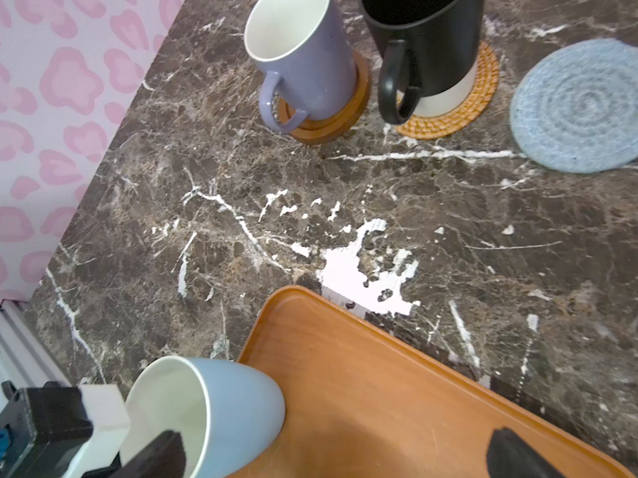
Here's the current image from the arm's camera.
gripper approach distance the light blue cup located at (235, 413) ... 4 inches.
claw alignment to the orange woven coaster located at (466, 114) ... Right by 5 inches, up by 3 inches.
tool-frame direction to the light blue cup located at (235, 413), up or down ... Down.
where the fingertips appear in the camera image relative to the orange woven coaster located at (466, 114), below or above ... Below.
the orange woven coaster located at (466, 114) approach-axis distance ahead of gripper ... 10 inches.
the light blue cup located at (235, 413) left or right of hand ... Left.
